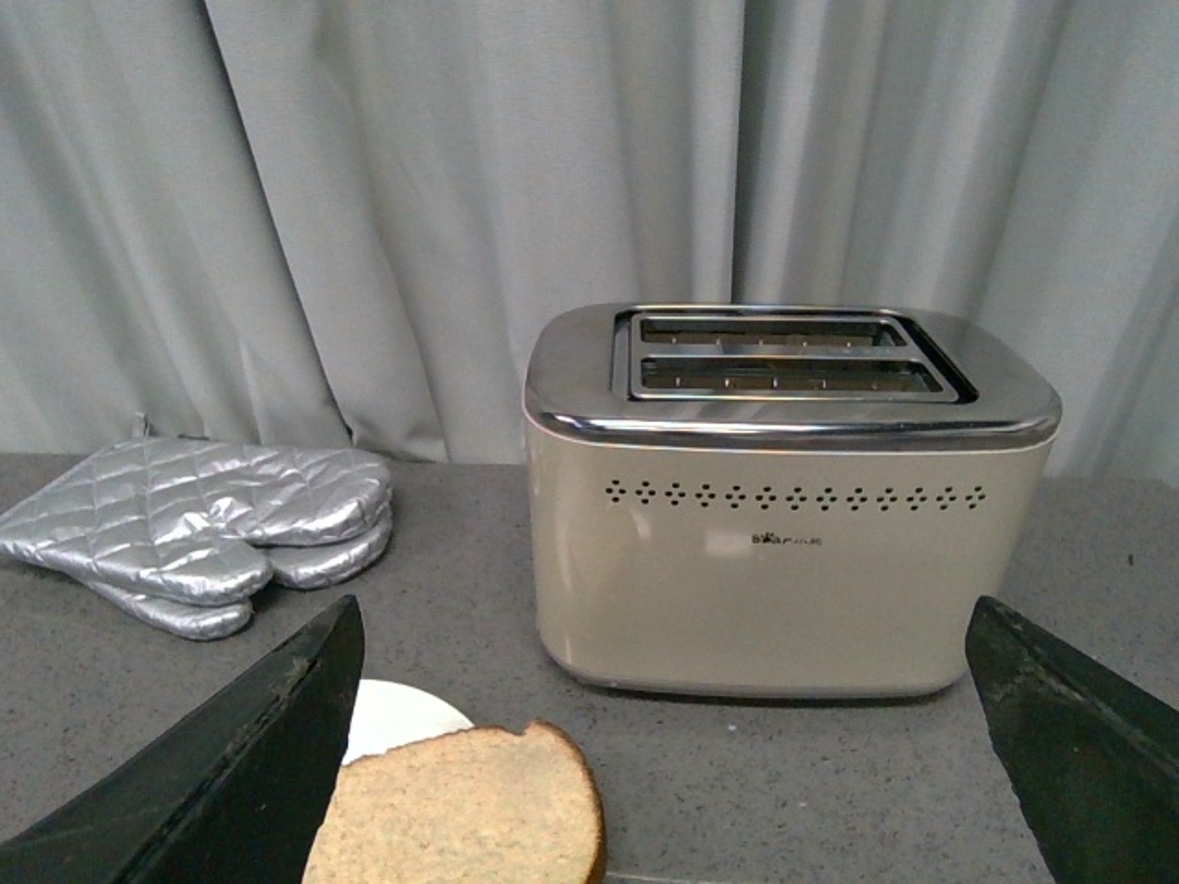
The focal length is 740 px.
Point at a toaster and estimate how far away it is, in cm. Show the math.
Pixel: (780, 496)
Edges: (531, 497), (1028, 506)
Size in the image = √((1028 − 531)² + (506 − 497)²) = 497 px
Physical size ≈ 23.1 cm
Distance from the camera = focal length × physical size ÷ size in the image = 740 × 23.1 ÷ 497 = 34.4 cm
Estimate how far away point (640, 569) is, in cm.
35.4
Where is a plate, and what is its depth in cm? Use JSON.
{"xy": [395, 713], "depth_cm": 38.6}
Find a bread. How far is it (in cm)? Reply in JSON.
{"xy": [481, 805], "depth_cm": 32.5}
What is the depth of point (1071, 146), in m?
0.507
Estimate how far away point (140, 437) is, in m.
0.607
